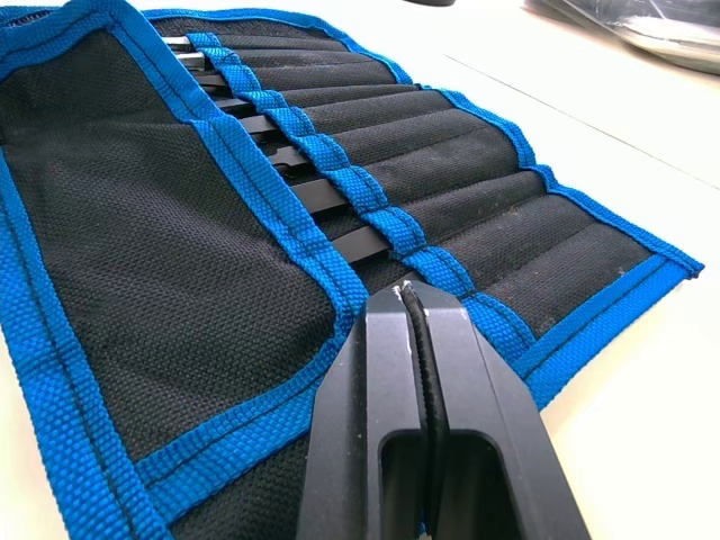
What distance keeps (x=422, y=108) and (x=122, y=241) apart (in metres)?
0.13

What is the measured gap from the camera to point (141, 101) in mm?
149

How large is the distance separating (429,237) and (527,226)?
0.04 meters

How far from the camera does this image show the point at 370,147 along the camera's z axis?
15.0 cm

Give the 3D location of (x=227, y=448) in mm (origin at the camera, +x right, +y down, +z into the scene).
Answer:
(-24, 33, 79)

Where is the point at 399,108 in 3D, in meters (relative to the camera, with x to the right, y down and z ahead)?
(0.016, -0.066, 0.181)

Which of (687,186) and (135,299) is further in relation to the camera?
(687,186)

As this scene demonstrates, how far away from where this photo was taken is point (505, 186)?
0.16 meters

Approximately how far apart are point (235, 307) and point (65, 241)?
0.165 ft

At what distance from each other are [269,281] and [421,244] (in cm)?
4.4

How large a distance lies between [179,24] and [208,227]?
0.13 meters

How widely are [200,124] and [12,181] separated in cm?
5.4

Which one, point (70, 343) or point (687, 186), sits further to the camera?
point (687, 186)

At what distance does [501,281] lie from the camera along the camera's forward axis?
12.0 centimetres

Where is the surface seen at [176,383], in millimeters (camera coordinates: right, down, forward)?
(-37, 23, 86)

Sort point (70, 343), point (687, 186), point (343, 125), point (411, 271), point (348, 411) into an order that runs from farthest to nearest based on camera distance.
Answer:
point (687, 186), point (343, 125), point (411, 271), point (70, 343), point (348, 411)

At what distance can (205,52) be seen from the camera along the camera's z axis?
0.18 meters

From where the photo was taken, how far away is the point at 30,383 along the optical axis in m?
0.08

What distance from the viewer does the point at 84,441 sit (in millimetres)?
76

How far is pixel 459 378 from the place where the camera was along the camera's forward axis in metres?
0.06

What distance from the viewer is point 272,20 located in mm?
229

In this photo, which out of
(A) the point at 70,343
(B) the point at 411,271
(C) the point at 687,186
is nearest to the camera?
(A) the point at 70,343
